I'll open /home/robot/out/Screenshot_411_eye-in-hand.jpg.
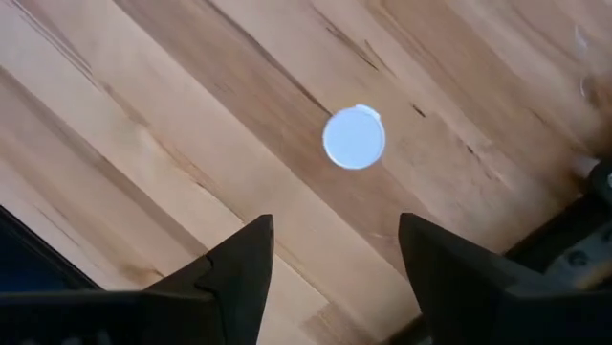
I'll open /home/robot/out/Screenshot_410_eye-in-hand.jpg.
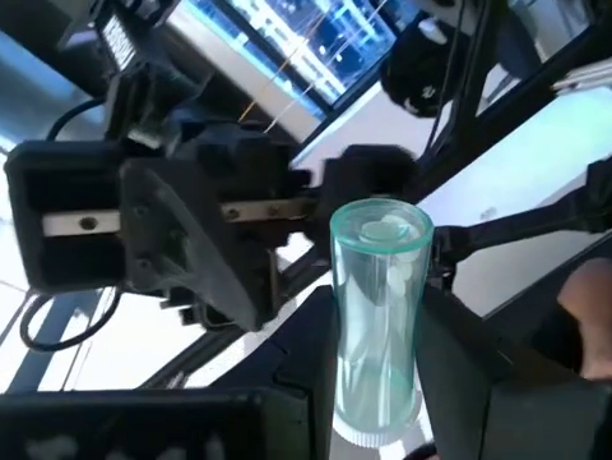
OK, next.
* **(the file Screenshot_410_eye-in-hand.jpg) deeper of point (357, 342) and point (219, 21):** Point (219, 21)
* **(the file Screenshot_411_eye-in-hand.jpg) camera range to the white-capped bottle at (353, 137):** 13.3 centimetres
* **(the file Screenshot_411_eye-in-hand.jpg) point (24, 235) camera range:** 24.4 centimetres
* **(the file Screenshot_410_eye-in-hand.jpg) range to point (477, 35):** 42.6 centimetres
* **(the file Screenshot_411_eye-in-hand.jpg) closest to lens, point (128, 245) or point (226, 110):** Point (226, 110)
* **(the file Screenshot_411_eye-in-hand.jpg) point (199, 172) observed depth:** 21.2 centimetres
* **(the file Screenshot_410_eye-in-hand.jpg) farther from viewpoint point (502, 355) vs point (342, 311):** Point (342, 311)
